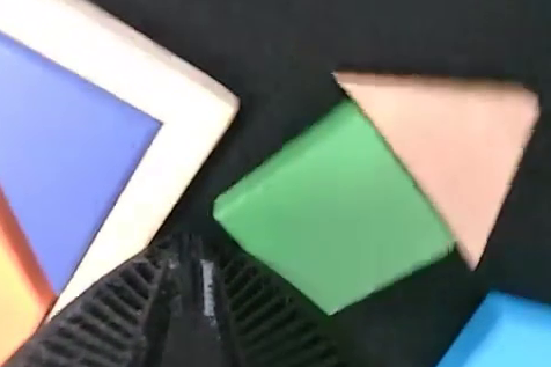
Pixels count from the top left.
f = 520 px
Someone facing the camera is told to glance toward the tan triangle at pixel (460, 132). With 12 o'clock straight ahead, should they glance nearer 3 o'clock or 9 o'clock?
9 o'clock
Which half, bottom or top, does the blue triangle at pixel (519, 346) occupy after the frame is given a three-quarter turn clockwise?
Top
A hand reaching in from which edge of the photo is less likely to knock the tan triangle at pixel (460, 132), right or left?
Left
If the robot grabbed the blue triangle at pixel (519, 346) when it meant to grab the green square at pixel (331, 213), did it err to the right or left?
Right
